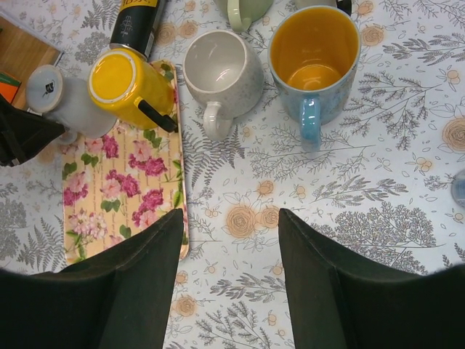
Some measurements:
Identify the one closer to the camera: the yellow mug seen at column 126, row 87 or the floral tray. The yellow mug
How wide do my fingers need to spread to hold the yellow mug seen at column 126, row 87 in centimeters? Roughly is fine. Approximately 8cm
